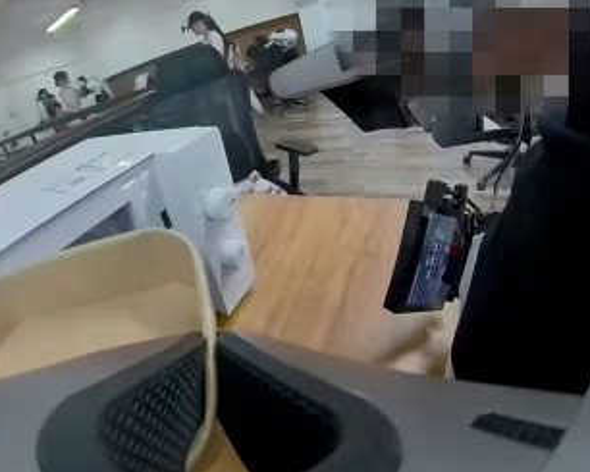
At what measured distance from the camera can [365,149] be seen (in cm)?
276.2

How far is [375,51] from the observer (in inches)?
7.01

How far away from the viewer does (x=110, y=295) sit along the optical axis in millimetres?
145

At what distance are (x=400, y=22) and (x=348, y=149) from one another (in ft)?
9.163

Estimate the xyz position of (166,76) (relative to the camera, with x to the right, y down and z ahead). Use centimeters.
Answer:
(-52.2, -68.7, 103.3)

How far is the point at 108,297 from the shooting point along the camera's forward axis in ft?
0.475

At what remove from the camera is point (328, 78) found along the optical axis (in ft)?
0.640

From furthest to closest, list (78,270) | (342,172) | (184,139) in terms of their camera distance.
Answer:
(342,172) → (184,139) → (78,270)

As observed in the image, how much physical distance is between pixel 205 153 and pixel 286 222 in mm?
299

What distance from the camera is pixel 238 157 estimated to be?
4.460 feet

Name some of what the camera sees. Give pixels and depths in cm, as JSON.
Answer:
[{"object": "container", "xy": [76, 324], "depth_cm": 13.7}, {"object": "microwave", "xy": [83, 212], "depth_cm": 19.5}]

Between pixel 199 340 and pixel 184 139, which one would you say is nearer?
pixel 199 340

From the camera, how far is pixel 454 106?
20.5cm

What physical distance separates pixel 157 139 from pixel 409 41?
0.267 metres

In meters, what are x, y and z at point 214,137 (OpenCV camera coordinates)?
(-0.085, -0.108, 0.296)

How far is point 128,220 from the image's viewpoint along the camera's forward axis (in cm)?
25.5

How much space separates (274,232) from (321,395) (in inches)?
19.02

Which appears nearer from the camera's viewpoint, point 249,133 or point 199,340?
point 199,340
